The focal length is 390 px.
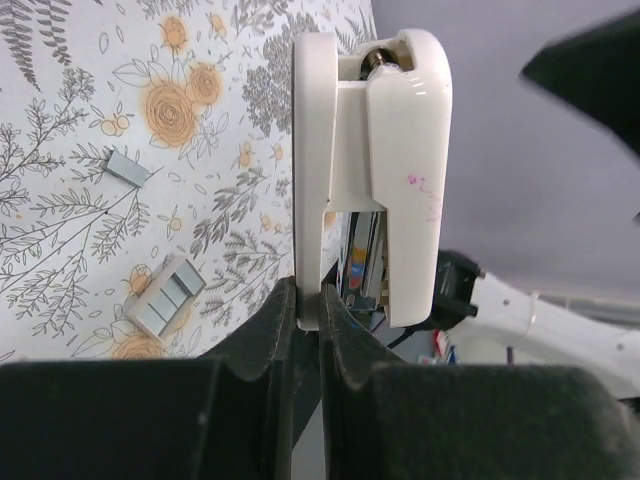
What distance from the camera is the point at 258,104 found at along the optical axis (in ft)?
1.14

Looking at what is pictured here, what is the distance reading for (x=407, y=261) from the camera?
0.12 m

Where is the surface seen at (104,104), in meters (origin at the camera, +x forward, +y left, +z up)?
(0.234, 0.125, 0.084)

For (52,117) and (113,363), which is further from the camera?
(52,117)

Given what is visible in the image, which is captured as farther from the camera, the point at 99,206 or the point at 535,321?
the point at 535,321

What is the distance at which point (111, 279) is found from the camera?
0.805ft

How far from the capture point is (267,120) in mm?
358

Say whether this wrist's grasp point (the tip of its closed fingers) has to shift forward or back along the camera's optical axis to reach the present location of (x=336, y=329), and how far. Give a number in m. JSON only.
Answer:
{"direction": "back", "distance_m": 0.054}

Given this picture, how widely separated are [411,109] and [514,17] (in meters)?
0.53

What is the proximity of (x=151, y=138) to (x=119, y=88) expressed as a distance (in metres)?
0.04

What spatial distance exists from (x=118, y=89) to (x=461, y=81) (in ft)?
1.60

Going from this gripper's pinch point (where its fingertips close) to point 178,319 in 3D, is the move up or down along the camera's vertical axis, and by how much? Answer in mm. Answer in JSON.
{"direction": "down", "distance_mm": 37}

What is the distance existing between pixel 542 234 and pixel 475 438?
0.73 meters

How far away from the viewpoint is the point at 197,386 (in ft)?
0.12

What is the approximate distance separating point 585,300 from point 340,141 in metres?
0.78

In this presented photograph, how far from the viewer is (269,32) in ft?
1.15

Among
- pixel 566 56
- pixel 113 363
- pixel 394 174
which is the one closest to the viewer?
pixel 113 363

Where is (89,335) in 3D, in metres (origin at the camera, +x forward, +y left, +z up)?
(0.236, 0.135, -0.056)

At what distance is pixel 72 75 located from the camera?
0.22 metres

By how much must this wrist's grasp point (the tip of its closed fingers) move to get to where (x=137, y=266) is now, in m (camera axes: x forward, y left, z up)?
(0.110, 0.115, 0.003)

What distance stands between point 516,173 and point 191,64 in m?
0.53

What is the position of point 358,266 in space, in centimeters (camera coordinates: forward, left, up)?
(13.3, -1.6, -0.8)

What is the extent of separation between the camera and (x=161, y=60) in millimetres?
264

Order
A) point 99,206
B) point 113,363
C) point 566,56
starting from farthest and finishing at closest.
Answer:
point 99,206 > point 566,56 > point 113,363

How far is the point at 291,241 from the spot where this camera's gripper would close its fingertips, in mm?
253

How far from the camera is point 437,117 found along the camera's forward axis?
0.302ft

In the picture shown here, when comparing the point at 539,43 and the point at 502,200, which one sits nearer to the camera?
the point at 539,43
